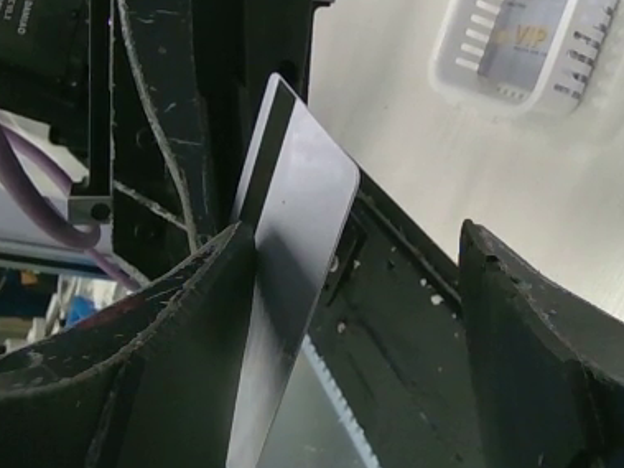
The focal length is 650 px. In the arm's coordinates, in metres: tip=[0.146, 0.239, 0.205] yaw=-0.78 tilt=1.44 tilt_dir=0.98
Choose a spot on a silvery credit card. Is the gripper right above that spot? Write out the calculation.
Silvery credit card: at (298, 185)
Spot straight below the gripper: (357, 236)
Error right in the picture ≈ 0.009 m (measured in the arm's xy plane; from this camera angle, the point appears left of the landing spot)
Error up in the picture ≈ 0.005 m
Picture right, in the arm's axes = (cos(yaw), sin(yaw)) = (cos(-0.78), sin(-0.78)) = (0.711, -0.703)
Picture up, in the arm's axes = (-sin(yaw), cos(yaw)) = (0.703, 0.711)
Move = error right × picture right + error up × picture up = 0.009 × (0.711, -0.703) + 0.005 × (0.703, 0.711) = (0.010, -0.003) m
New position = tip + move = (0.146, 0.239) + (0.010, -0.003) = (0.156, 0.236) m
Distance to move = √(0.010² + (-0.003)²) = 0.010 m
Lined up (within 0.02 m)? 0.010 < 0.02, so yes
